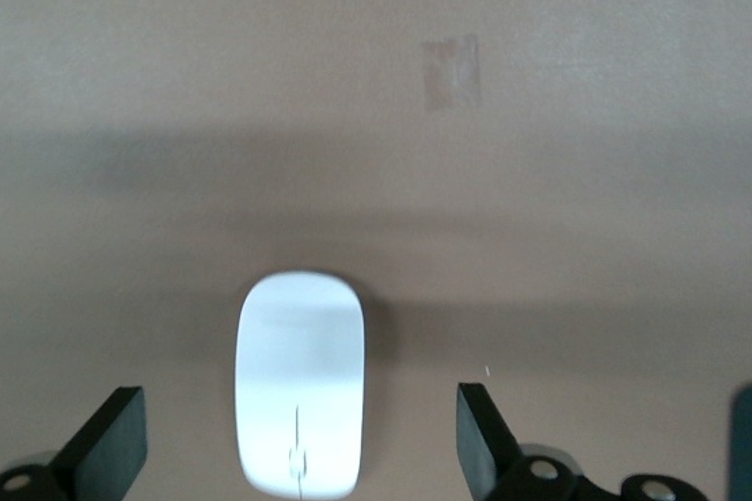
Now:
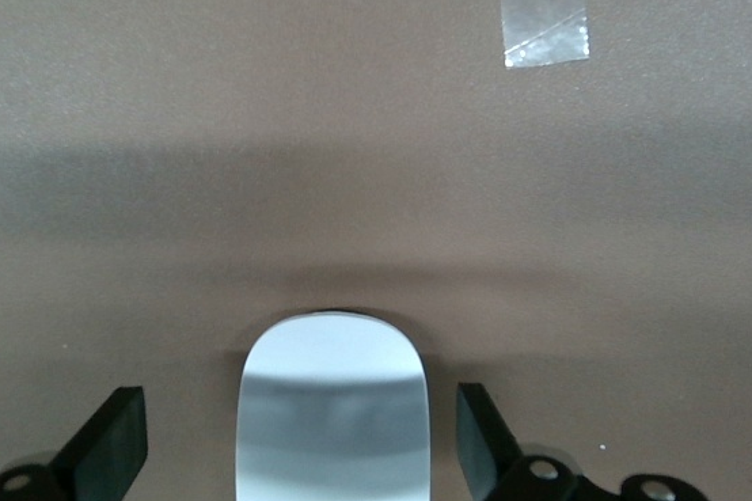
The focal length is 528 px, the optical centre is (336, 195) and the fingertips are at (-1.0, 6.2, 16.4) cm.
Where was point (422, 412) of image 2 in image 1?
[359, 335]
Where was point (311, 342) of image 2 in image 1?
[290, 291]
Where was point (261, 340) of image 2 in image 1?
[254, 289]
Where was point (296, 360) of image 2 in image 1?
[280, 302]
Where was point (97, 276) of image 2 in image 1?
[132, 230]
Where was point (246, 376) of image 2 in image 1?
[242, 313]
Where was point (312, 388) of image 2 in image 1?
[287, 320]
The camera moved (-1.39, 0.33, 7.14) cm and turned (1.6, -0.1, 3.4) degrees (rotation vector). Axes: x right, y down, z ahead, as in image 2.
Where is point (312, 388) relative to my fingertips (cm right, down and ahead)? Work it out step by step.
In image 1: (287, 320)
Lens distortion: small
Corrected for the turn = (287, 320) rotated by (-1.6, 0.1, -3.4) degrees = (296, 338)
Parallax in y = 338 − 388 = -50 px
Pixels from centre = 338 − 195 = 143 px
Depth = (focal length × move down − pixels from centre × move ahead) ÷ parallax = (528 × 0.33 − 143 × 7.14) ÷ (-50) = (174.24 − 1021.02) ÷ (-50) = -846.78 ÷ (-50) = 16.9 cm
Right of the camera = (x − centre x) × depth ÷ focal length = (312 − 336) × 16.9 ÷ 528 = -0.8 cm
Down from the camera = (y − centre y) × depth ÷ focal length = (388 − 195) × 16.9 ÷ 528 = 6.2 cm
From the fingertips = (right, down, depth) − fingertips = (-0.8, 6.2, 16.9) − (-1.0, 6.2, 16.4) = (0.2, 0.0, 0.5) cm
Between the fingers? yes
